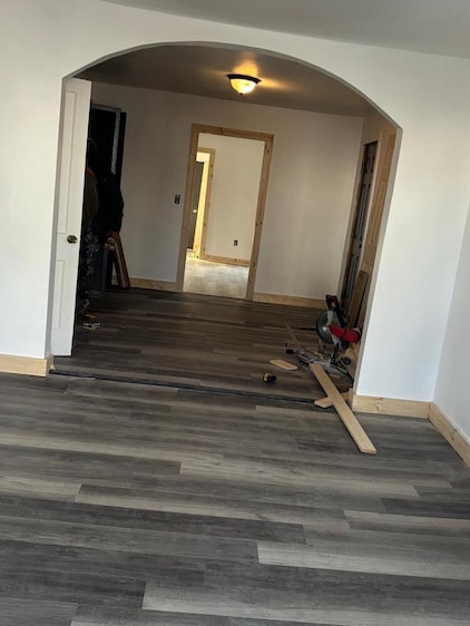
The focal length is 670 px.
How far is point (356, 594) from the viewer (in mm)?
2630

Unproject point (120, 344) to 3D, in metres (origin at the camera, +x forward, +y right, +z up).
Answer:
(6.03, -1.02, -0.29)

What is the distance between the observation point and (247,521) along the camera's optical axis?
3.12 metres

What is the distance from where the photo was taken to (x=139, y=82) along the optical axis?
334 inches

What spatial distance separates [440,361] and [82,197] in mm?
3029

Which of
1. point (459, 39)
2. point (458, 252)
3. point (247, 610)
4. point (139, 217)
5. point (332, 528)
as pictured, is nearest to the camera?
point (247, 610)

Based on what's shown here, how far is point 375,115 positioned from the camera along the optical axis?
27.1 ft

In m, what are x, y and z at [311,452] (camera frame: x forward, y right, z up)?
(4.07, 0.47, -0.86)

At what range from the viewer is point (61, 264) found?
5.21 metres

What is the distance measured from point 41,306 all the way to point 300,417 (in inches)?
78.8

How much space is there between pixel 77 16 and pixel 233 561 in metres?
3.57

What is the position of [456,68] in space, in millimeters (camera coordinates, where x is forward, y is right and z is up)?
(4628, 1532, 1689)

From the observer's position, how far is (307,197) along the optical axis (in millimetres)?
9291

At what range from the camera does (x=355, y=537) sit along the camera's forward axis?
3.08 metres

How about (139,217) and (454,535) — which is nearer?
(454,535)

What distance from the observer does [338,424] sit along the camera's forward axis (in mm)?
4627

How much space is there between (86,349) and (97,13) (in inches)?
103

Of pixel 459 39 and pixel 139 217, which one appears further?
pixel 139 217

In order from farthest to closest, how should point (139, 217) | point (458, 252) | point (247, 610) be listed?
point (139, 217), point (458, 252), point (247, 610)

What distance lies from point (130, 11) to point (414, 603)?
3.89m

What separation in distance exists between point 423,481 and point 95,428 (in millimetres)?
1976

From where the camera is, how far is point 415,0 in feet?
11.3

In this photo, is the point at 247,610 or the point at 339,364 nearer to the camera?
the point at 247,610
